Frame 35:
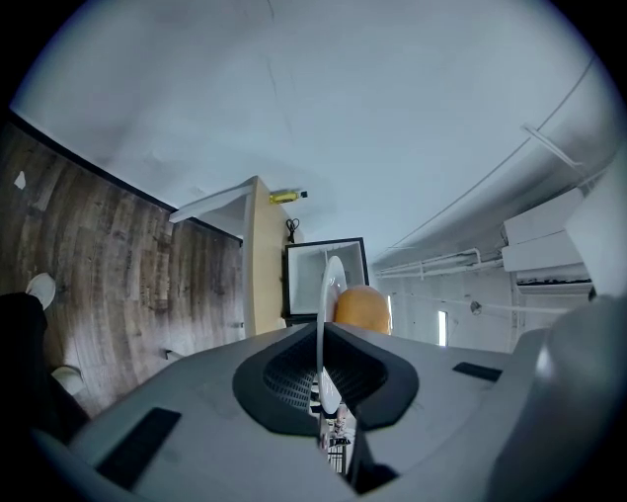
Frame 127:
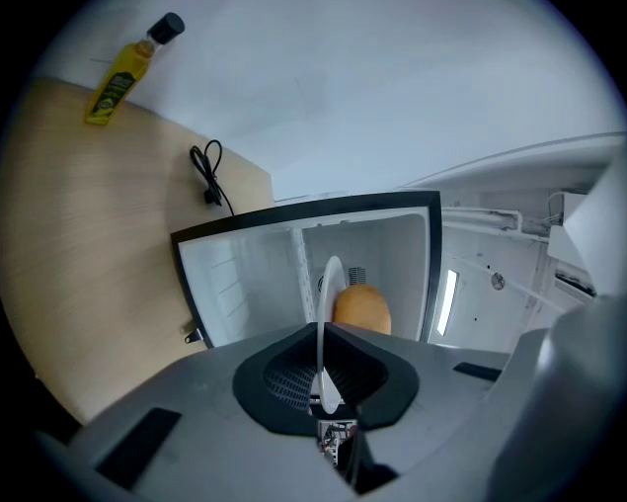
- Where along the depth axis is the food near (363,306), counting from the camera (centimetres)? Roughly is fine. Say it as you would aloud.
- Thirteen centimetres.
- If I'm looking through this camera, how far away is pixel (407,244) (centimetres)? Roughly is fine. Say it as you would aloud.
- Twenty-two centimetres.
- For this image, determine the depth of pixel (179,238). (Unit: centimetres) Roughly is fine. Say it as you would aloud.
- Twenty-one centimetres.
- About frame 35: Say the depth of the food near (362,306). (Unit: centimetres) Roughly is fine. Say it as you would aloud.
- Twelve centimetres.
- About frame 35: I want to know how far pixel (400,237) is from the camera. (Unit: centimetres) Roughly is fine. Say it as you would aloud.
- One hundred eighty-one centimetres.
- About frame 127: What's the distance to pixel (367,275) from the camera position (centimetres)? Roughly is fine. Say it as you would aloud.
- Thirty-nine centimetres.
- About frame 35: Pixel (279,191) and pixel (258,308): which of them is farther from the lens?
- Pixel (279,191).
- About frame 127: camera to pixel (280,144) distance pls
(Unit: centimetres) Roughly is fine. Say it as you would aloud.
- Forty-seven centimetres.
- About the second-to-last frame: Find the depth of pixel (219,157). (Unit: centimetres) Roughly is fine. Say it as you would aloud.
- Forty-eight centimetres.
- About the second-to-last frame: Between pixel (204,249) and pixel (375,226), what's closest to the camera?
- Pixel (204,249).
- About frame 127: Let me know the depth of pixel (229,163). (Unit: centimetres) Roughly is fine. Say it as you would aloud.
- Forty-three centimetres.
